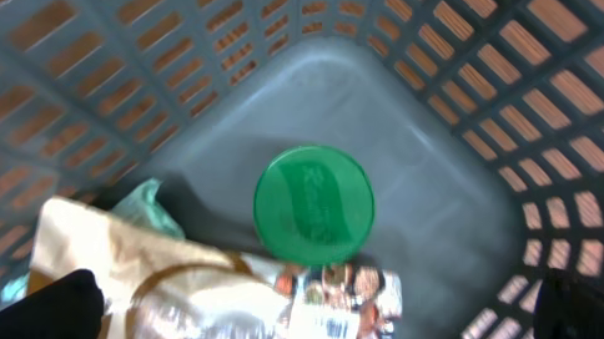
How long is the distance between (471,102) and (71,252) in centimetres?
26.2

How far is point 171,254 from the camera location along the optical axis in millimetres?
250

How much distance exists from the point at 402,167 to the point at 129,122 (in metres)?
0.19

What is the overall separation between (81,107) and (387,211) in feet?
0.69

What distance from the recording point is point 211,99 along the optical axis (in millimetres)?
284

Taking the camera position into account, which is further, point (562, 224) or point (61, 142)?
point (562, 224)

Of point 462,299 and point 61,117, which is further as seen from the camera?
point 462,299

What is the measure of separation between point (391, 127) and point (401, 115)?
0.01 metres

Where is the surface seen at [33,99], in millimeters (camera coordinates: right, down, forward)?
(-118, -31, 173)

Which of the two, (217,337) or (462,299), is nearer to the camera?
(217,337)

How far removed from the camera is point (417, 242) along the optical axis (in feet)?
0.97

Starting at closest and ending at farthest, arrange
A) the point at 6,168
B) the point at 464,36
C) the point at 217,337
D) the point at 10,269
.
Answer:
the point at 6,168 < the point at 464,36 < the point at 217,337 < the point at 10,269

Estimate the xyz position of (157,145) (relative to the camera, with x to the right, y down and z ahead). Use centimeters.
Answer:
(-10.1, -1.7, 28.1)

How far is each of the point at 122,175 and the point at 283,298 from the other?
0.14 meters

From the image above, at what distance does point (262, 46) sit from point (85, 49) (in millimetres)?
129

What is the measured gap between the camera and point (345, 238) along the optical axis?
213 mm

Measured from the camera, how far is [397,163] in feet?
1.00

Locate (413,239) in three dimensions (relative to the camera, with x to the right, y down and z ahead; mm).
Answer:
(80, 51, 297)

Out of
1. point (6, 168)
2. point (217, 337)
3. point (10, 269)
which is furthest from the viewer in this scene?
point (10, 269)

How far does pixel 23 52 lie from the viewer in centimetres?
15.3

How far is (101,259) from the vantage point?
0.784 feet

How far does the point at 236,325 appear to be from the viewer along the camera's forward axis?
244 mm

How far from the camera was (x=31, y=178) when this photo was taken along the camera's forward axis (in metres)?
0.21
